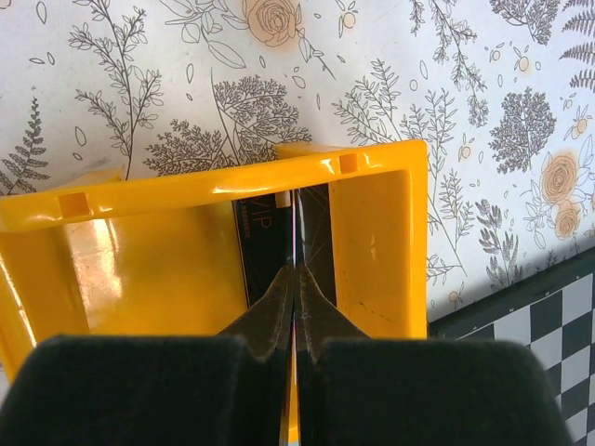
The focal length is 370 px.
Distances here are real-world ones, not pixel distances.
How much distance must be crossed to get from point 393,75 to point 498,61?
0.082m

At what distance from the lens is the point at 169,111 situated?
17.8 cm

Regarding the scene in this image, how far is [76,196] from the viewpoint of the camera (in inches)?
4.10

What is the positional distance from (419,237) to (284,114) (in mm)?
99

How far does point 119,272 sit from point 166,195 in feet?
0.314

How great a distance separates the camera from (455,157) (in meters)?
0.245

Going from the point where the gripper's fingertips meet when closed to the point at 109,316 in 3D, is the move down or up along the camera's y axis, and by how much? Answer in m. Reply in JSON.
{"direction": "down", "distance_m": 0.027}

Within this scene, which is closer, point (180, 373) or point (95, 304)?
point (180, 373)

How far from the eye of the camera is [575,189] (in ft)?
0.968

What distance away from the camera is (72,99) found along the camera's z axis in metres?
0.163

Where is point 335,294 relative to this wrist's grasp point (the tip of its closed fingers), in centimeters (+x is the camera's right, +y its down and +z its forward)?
(2.4, 2.1, 7.3)

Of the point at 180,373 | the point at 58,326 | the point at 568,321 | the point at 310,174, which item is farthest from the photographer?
the point at 568,321

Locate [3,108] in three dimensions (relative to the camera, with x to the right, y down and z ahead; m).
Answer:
(-0.127, -0.051, 0.155)

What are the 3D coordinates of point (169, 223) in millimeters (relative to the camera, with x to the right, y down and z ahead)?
(-66, -2, 189)

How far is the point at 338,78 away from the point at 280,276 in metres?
0.128

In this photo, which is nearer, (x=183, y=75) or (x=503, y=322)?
(x=183, y=75)

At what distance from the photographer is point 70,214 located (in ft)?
0.344

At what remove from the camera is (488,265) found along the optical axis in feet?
0.920

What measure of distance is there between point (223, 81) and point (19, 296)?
12.9cm

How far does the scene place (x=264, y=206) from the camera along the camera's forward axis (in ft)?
0.650

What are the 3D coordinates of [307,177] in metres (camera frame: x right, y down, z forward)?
(0.003, -0.017, 0.126)

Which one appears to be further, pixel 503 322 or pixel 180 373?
pixel 503 322

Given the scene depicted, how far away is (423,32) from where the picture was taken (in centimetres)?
21.5

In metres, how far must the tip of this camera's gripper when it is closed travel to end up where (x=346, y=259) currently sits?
0.065

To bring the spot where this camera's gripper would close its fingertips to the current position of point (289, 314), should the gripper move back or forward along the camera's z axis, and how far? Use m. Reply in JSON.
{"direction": "back", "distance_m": 0.054}

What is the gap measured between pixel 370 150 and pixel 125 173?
120 mm

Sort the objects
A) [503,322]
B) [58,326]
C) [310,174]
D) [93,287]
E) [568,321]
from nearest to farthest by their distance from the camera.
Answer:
[310,174], [58,326], [93,287], [503,322], [568,321]
